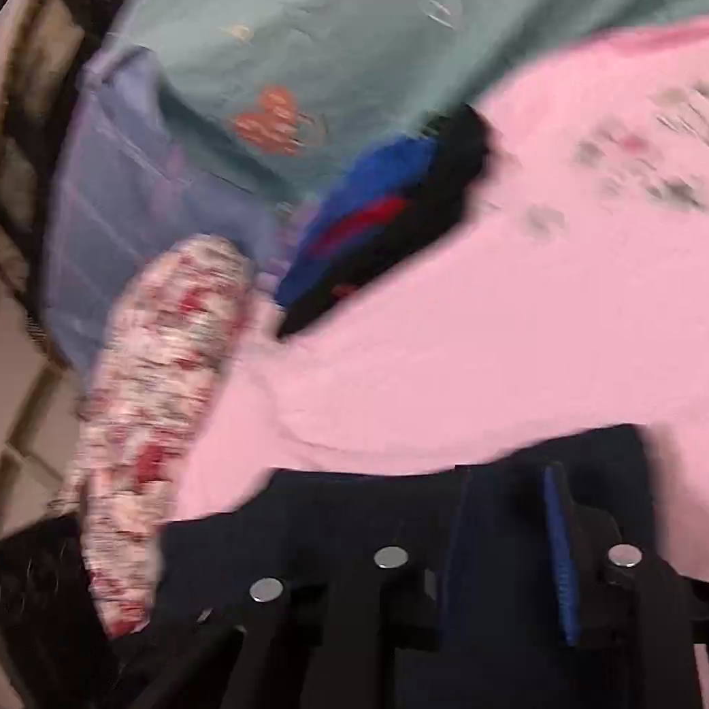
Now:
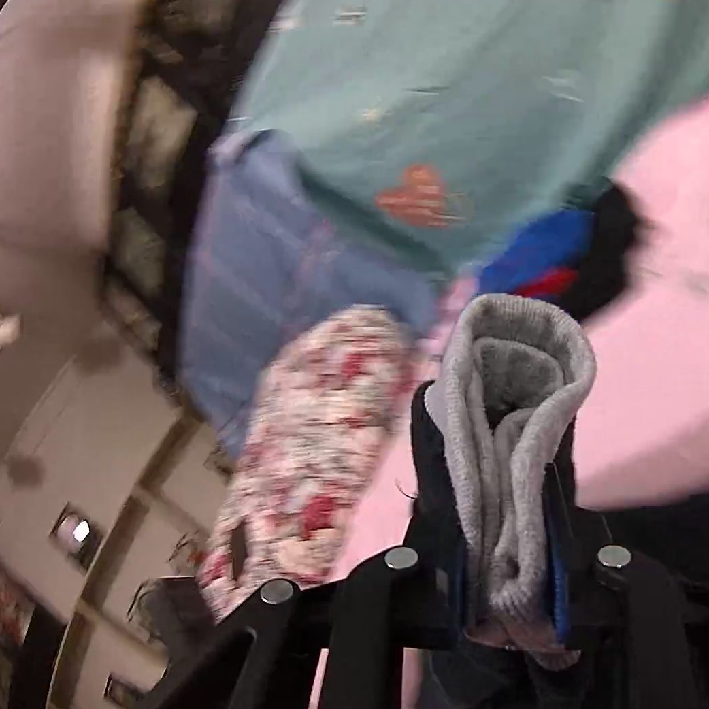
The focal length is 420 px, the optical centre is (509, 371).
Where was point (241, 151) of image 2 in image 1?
[111, 70]
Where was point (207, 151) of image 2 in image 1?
[80, 69]
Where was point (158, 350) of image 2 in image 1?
[25, 291]
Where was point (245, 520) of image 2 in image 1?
[88, 475]
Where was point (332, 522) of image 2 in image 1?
[163, 473]
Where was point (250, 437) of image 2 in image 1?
[96, 382]
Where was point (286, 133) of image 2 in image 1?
[153, 51]
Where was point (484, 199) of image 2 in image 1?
[340, 126]
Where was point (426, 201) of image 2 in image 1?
[279, 126]
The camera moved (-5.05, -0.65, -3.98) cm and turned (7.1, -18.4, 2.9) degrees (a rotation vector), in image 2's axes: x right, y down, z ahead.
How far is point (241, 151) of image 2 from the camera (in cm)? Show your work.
Match in image 1: (111, 70)
Lens distortion: too large to triangulate
Estimated depth ≈ 63.4 cm
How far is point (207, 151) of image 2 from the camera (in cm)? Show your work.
Match in image 1: (80, 69)
Lens distortion: too large to triangulate
Estimated depth ≈ 78.4 cm
